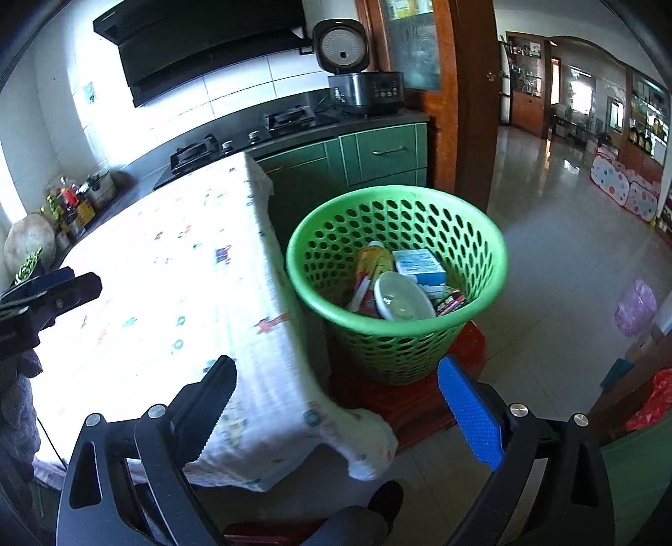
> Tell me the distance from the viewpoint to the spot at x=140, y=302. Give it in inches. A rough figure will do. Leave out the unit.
11
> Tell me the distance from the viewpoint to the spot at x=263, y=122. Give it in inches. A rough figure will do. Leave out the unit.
41
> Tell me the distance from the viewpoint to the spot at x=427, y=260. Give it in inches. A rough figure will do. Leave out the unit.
15
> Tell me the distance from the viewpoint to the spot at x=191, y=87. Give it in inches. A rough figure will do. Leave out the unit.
32
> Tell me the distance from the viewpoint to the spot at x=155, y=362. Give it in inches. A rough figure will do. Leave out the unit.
8
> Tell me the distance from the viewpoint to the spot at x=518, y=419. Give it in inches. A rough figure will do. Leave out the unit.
2
